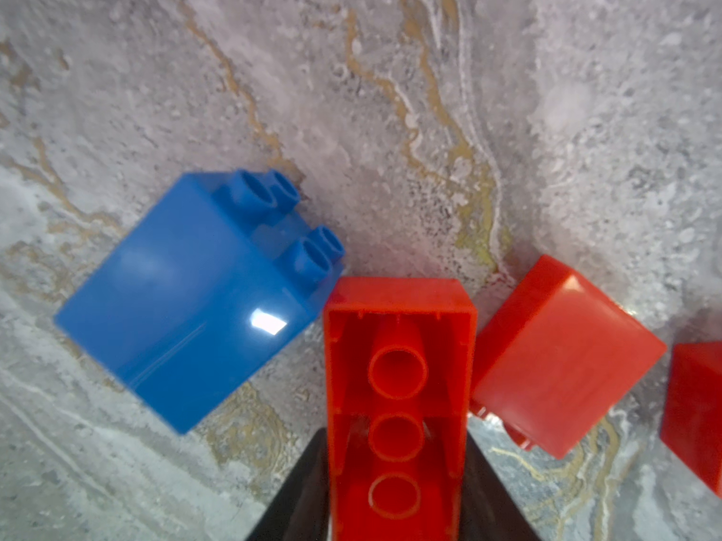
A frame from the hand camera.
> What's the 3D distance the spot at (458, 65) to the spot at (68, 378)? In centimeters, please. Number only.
14.0
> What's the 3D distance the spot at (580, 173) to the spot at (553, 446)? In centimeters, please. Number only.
6.7
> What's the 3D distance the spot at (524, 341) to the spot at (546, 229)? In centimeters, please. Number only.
2.9
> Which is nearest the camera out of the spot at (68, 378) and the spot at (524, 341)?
spot at (524, 341)
